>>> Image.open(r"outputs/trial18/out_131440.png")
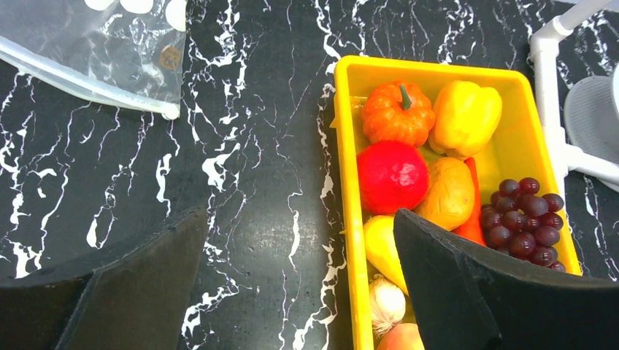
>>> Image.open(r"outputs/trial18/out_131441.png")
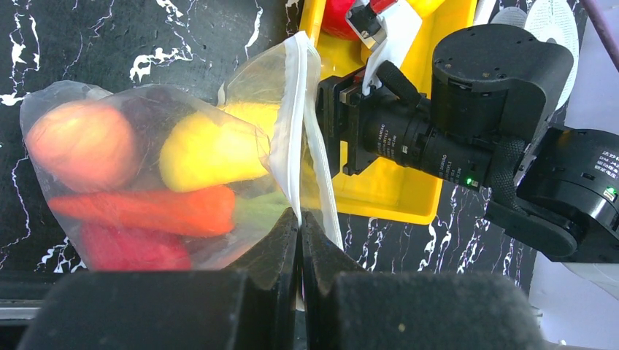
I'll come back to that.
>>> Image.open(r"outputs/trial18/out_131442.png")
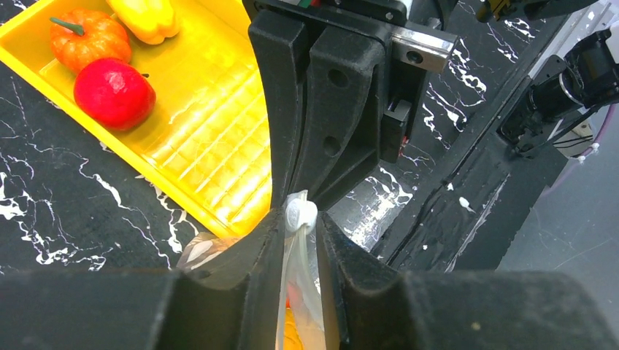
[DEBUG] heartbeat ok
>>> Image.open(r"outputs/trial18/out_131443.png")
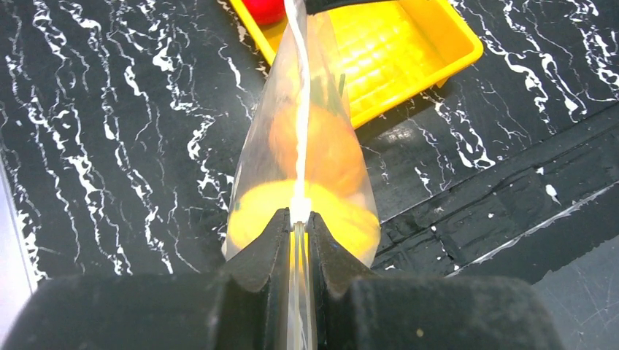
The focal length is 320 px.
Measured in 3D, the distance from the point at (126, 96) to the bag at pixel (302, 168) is 43 cm.
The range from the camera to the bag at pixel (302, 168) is 13 cm.
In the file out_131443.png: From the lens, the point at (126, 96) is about 45 cm away.
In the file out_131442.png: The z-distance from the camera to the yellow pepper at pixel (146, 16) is 38 cm.
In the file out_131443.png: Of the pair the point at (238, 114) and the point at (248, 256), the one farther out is the point at (238, 114).
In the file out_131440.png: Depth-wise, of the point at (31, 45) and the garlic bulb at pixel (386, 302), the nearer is the garlic bulb at pixel (386, 302).
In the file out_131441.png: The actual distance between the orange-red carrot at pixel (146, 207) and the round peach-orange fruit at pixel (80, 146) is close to 7 cm.
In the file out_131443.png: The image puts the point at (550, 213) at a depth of 41 cm.
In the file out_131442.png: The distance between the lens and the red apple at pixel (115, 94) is 33 cm.
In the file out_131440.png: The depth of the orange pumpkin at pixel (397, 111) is 34 cm.
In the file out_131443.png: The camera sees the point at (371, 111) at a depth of 40 cm.
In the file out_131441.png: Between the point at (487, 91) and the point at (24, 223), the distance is 37 cm.
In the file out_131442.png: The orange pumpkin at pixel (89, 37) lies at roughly 36 cm from the camera.
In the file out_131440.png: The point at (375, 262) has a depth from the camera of 30 cm.
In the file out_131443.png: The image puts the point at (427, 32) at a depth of 46 cm.
